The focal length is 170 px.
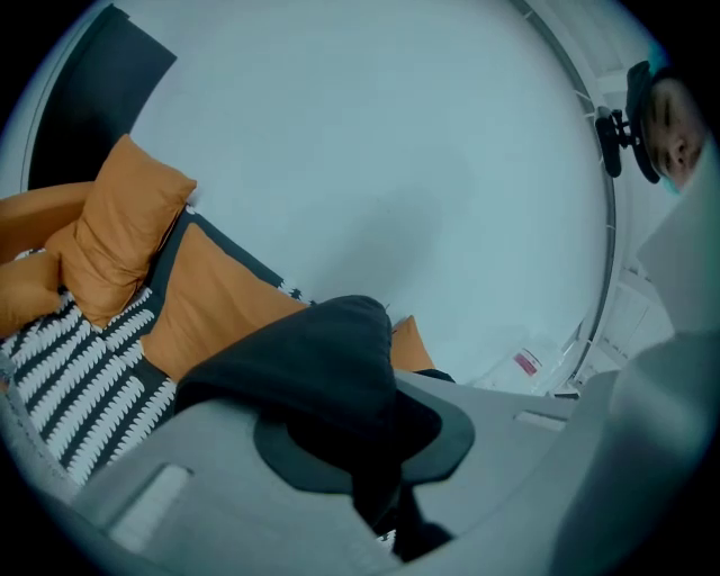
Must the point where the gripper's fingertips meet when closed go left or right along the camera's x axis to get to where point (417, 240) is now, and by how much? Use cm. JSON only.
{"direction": "right", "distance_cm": 18.0}

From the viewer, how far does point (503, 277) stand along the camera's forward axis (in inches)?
24.75

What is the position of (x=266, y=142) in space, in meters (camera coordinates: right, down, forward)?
(-0.262, -0.403, 0.351)

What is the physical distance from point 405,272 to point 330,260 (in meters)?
0.256

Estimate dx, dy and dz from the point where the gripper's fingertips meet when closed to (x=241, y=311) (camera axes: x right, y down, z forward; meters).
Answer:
(-0.264, 0.000, 0.210)

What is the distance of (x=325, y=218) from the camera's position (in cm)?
47.0

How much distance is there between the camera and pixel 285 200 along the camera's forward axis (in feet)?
1.416

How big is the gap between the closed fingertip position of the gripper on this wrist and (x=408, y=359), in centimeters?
53.9

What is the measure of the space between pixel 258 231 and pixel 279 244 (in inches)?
3.09

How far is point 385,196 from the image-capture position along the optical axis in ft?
1.512

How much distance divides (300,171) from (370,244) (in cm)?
29.6

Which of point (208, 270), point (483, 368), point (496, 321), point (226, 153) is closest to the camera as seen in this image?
point (208, 270)

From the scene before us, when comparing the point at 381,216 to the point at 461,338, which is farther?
the point at 461,338

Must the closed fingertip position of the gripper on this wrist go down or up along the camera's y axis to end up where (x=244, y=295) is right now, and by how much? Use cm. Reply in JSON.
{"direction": "up", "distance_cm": 3.3}

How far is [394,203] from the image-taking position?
0.472 metres

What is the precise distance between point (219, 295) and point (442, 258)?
65.7 centimetres

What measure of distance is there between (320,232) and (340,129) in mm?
301

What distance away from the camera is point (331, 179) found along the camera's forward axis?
0.425m

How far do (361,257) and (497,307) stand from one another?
0.719 meters

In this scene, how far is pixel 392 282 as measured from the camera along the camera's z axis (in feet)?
1.895

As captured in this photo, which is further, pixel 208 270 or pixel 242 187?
pixel 242 187

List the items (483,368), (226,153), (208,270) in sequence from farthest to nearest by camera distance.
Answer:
(483,368) > (226,153) > (208,270)

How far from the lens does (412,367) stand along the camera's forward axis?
57.6cm

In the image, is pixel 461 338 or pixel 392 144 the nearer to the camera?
pixel 392 144

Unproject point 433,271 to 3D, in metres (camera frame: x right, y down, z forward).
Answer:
(0.263, -0.053, 0.577)

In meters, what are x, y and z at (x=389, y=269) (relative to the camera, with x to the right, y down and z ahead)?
(0.099, -0.056, 0.557)

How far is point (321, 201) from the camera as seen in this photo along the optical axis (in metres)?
0.448
